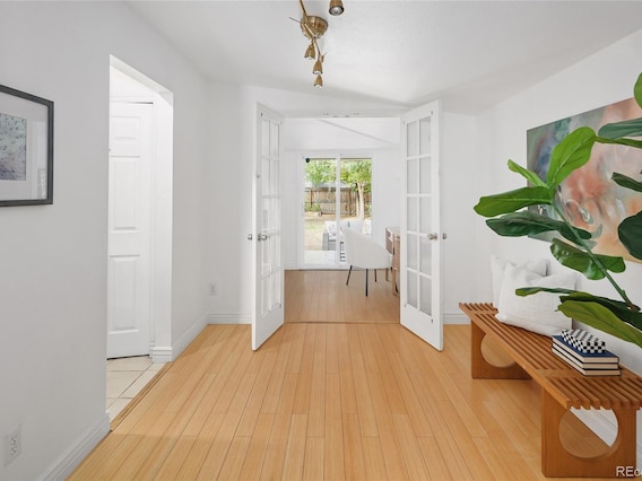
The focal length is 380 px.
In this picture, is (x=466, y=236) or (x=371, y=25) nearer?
(x=371, y=25)

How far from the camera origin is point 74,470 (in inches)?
71.0

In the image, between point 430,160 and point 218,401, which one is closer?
point 218,401

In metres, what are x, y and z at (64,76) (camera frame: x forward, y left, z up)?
(1.76, 1.17, 0.75)

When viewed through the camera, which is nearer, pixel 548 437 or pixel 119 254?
pixel 548 437

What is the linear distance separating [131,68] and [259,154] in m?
1.14

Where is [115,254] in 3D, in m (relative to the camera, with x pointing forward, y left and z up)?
(3.07, 1.63, -0.11)

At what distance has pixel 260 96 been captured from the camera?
3.86 m

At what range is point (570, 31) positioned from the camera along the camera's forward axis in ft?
6.48

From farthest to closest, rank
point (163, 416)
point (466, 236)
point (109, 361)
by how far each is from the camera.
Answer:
point (466, 236) > point (109, 361) > point (163, 416)

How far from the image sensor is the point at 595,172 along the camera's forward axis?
211 cm

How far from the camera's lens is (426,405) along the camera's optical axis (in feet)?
7.66

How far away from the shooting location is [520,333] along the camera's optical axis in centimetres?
236

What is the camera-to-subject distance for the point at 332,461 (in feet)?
6.04

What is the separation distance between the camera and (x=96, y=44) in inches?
78.7

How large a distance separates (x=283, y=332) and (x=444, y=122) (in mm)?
2642

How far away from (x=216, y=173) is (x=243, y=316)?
149 centimetres

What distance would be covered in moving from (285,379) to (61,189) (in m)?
1.80

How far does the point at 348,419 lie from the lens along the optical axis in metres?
2.19

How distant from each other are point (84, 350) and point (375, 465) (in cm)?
154

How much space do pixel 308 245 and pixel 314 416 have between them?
5.08 meters

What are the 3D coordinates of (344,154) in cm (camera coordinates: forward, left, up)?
(707, -43, 160)

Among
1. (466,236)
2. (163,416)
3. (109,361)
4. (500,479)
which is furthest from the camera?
(466,236)
